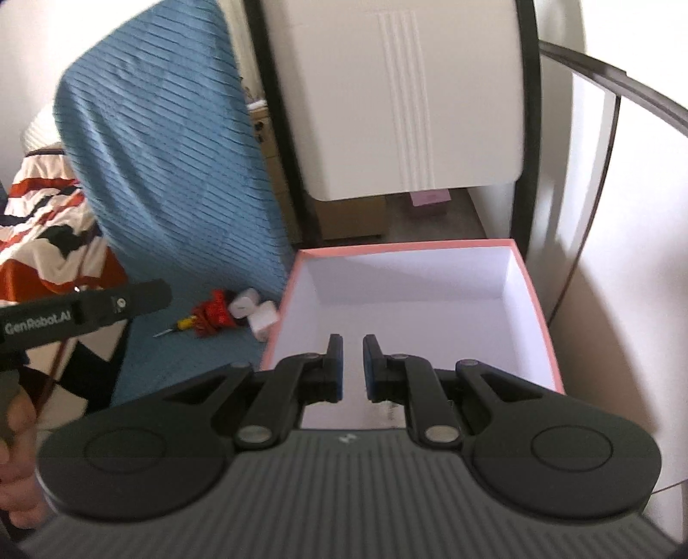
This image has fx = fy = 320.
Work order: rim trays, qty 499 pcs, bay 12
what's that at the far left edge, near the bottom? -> It's part of a person's hand.
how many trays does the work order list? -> The work order lists 499 pcs.
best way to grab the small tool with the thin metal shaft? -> by the handle, tip pointing away
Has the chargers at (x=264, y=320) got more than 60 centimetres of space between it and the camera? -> Nope.
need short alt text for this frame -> A black gripper faces a white tray with a pink rim, next to a few small items on a blue cloth.
